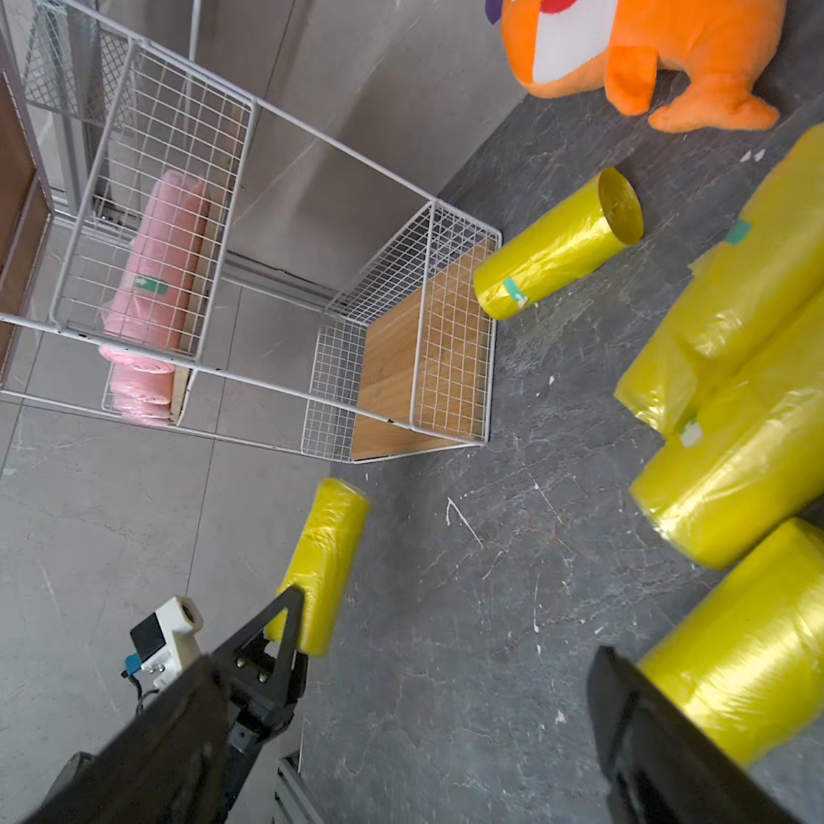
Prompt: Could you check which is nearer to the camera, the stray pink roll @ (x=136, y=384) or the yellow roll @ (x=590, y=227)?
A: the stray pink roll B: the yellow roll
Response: B

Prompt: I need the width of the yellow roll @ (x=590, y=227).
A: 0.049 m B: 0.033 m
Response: A

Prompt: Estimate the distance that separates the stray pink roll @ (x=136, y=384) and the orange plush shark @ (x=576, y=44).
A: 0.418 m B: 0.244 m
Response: A

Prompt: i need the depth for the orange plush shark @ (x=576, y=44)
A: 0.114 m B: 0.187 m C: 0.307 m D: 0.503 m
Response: C

